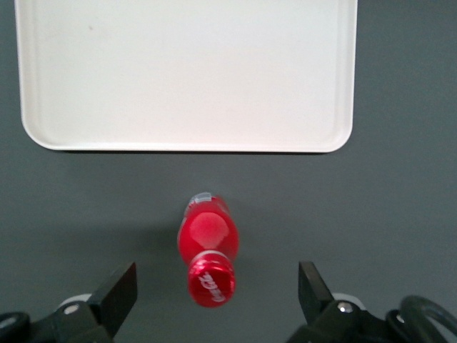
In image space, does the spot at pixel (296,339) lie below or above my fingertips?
Below.
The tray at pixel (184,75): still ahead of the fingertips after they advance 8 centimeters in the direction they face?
Yes.
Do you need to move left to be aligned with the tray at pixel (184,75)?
Yes.
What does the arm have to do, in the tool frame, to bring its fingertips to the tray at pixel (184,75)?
4.6 centimeters to the left; 14.3 centimeters up; 18.2 centimeters forward.
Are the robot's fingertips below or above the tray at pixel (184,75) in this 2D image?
Below.
